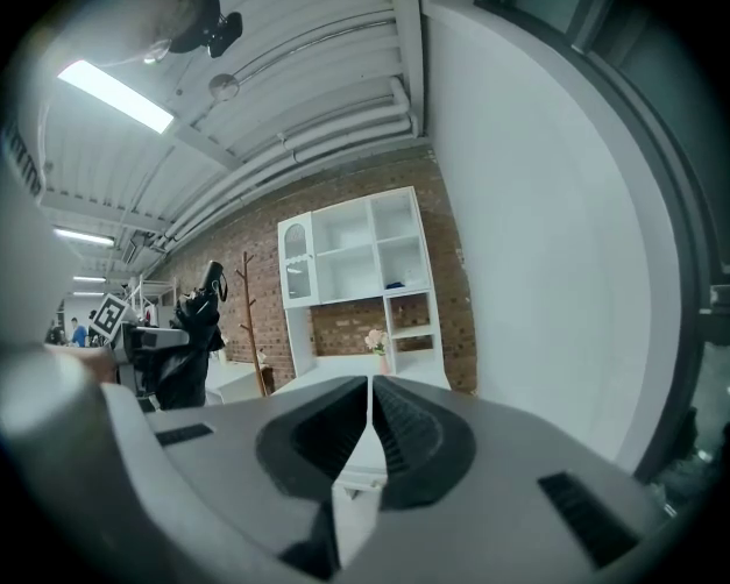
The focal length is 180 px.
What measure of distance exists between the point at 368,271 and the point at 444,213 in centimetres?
75.3

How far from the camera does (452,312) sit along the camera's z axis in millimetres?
1215

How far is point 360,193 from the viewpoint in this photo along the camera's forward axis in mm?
1407

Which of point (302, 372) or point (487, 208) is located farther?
point (302, 372)

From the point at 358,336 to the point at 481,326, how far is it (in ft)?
2.985

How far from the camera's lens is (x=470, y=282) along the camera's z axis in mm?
1145

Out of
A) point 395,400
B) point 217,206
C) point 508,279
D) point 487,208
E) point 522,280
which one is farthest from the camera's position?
point 217,206

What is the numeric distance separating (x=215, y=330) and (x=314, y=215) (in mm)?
1127

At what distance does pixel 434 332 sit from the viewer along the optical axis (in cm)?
95.7

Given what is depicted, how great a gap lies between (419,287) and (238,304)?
74.72 inches

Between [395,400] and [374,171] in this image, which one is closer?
[395,400]

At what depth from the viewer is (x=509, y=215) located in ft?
1.860

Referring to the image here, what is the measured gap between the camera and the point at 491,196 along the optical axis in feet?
2.148

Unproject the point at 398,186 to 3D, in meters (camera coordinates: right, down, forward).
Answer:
(0.277, -0.880, 1.326)

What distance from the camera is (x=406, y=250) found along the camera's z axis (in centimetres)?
121.0

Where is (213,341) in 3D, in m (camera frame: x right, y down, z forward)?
(-0.259, 0.085, 0.245)

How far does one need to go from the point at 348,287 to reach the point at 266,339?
1058 mm

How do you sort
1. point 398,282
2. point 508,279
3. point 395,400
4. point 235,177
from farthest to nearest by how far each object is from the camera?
point 235,177, point 398,282, point 508,279, point 395,400

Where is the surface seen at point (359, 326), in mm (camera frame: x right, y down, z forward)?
(-46, 273, 1381)

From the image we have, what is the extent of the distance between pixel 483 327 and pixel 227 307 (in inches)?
99.17

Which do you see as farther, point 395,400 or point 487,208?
point 487,208

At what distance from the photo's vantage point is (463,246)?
115.6cm

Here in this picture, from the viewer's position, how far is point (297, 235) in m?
1.179
